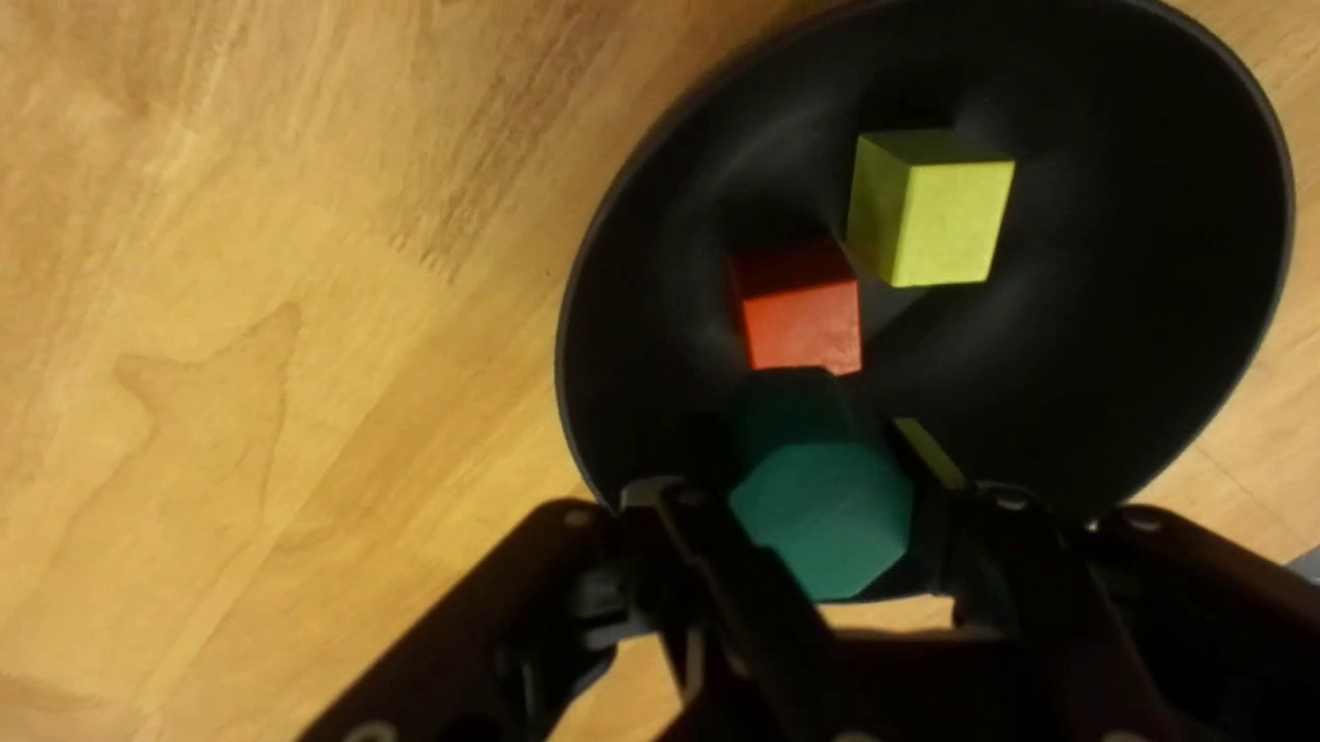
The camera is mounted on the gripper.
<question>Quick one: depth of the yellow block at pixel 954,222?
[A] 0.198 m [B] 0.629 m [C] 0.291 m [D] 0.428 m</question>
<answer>A</answer>
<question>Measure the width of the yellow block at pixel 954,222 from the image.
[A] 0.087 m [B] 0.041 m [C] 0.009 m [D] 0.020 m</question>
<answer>B</answer>
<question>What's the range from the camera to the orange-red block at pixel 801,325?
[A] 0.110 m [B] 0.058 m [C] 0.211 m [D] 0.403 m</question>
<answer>C</answer>
